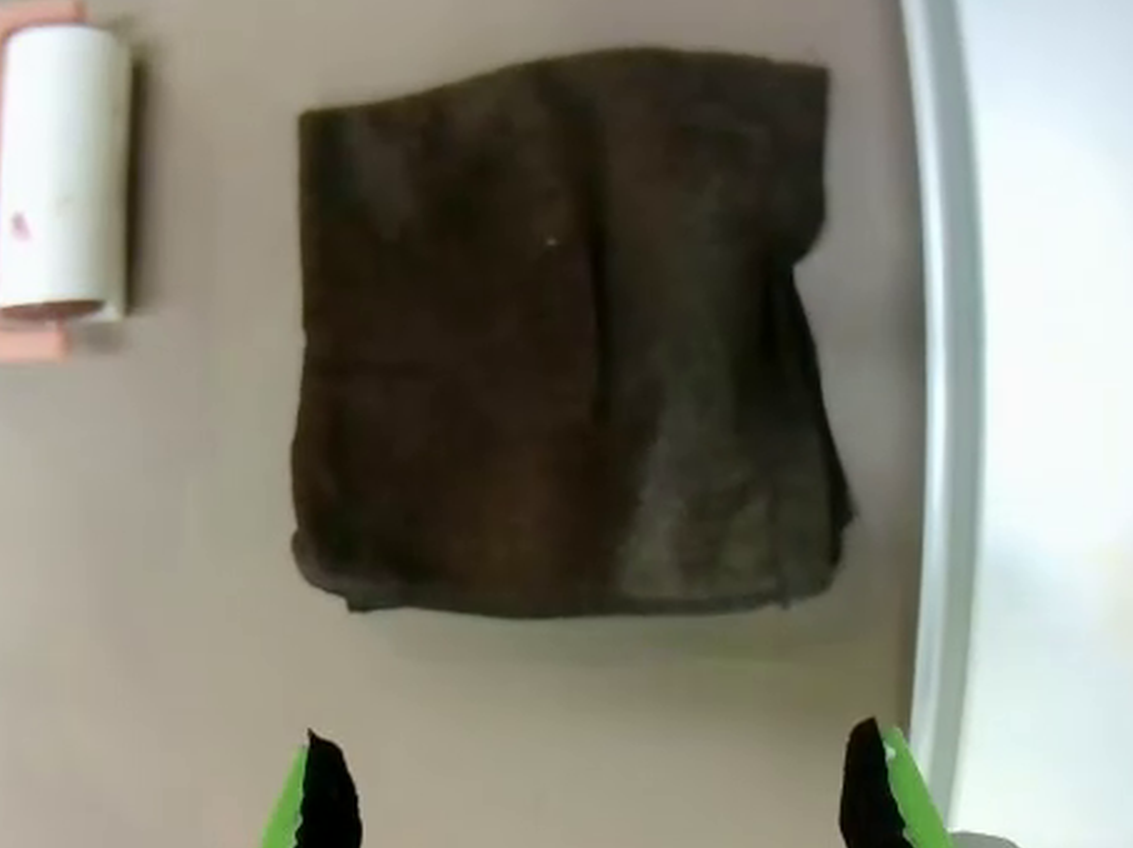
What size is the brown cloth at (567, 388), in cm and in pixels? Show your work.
Real size ≈ 16.2 cm
Edges: (557, 60), (574, 613)
Size in the image = √((574 - 557)² + (613 - 60)²) = 553 px
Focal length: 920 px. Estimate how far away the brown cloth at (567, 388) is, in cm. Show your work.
Depth = focal length × real size / size in the image = 920 × 16.2 / 553 = 27.0 cm
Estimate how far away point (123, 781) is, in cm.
36.3
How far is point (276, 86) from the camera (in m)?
0.292
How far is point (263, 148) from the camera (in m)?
0.296
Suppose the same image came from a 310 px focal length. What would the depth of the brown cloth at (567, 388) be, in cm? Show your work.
Depth = focal length × real size / size in the image = 310 × 16.2 / 553 = 9.1 cm
